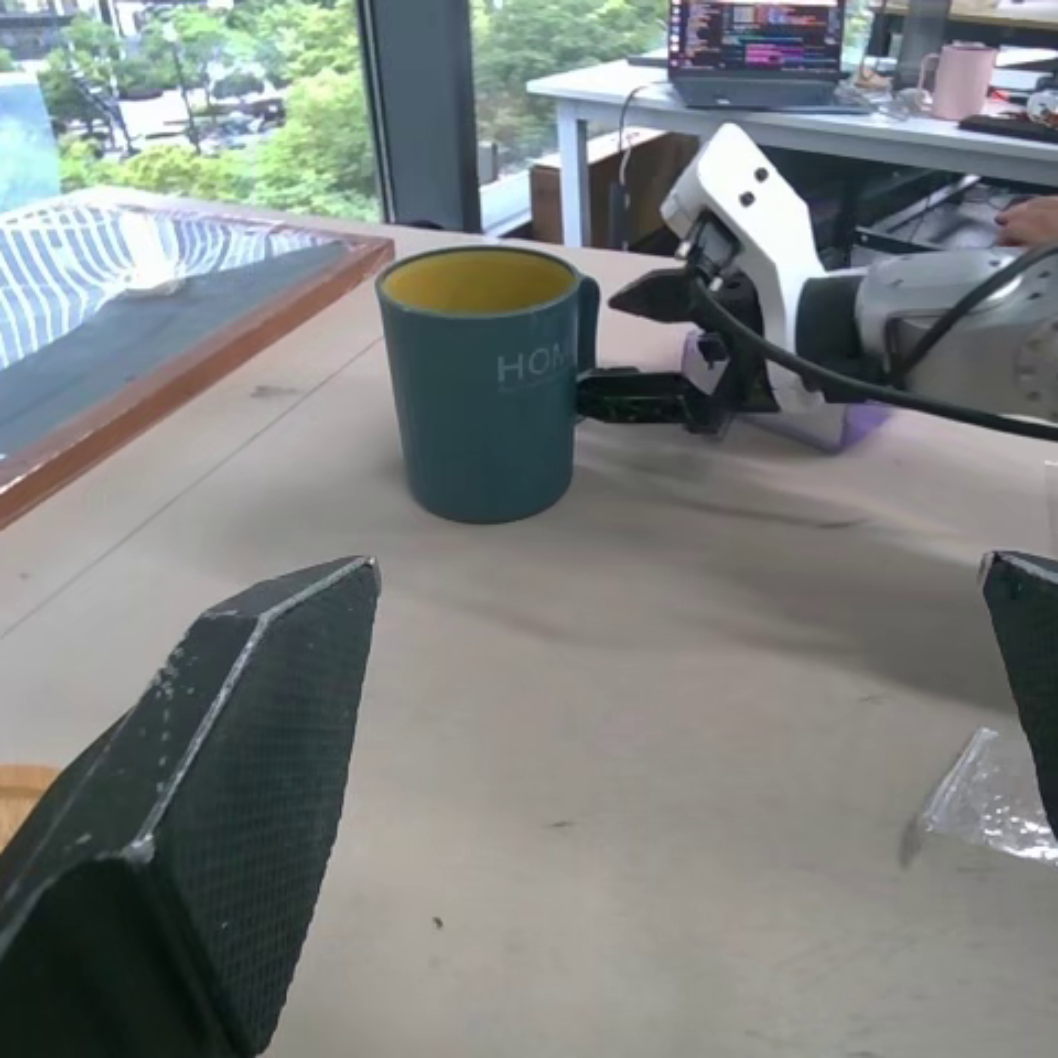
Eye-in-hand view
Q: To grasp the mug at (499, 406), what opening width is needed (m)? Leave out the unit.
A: 0.067
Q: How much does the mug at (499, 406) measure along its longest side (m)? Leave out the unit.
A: 0.108
